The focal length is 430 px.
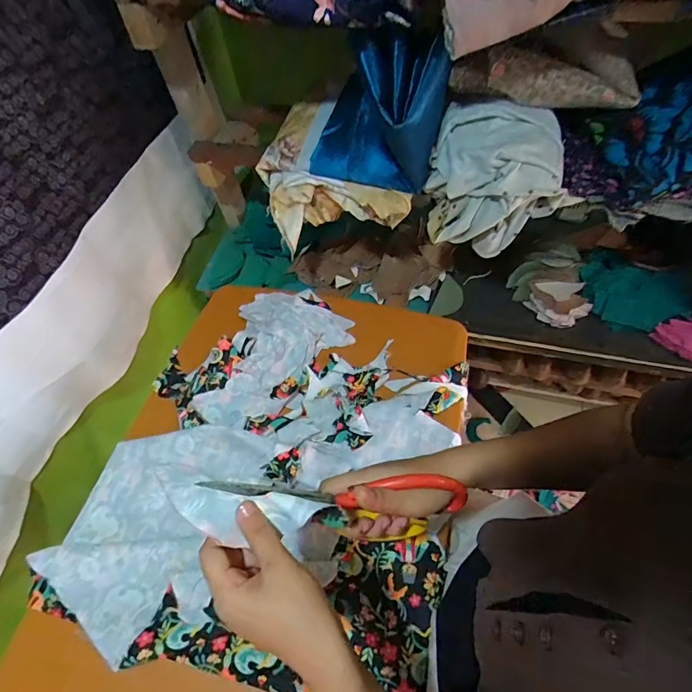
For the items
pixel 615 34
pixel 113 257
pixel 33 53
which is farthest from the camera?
pixel 113 257

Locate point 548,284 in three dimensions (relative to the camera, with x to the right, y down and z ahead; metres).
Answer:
(0.378, -0.114, 0.796)

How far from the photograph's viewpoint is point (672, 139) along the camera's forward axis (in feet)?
1.759

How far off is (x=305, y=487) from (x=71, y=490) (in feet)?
1.730

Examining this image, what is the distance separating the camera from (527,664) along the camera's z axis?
0.796 ft

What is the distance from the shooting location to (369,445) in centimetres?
59.6

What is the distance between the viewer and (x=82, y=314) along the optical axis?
740mm

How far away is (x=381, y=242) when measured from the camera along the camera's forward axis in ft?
3.221

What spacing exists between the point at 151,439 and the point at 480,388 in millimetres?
919

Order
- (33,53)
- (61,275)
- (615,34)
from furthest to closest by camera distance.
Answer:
1. (61,275)
2. (33,53)
3. (615,34)

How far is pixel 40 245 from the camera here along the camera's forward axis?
2.028ft

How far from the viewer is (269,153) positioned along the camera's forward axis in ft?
2.188

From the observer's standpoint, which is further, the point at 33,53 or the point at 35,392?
the point at 35,392

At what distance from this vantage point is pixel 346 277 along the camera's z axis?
885mm

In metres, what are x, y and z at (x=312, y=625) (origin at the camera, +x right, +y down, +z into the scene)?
(-0.021, 0.177, 0.270)

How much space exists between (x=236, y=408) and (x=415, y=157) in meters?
0.450

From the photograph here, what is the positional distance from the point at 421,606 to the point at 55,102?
84.0 cm

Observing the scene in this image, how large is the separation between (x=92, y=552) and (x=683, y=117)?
3.062 feet

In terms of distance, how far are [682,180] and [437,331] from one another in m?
0.379

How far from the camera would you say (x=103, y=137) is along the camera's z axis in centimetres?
71.8

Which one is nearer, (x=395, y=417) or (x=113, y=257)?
(x=395, y=417)

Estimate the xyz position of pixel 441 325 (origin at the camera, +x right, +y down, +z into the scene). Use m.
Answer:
(0.163, -0.036, 0.725)

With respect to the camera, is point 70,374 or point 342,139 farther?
point 70,374
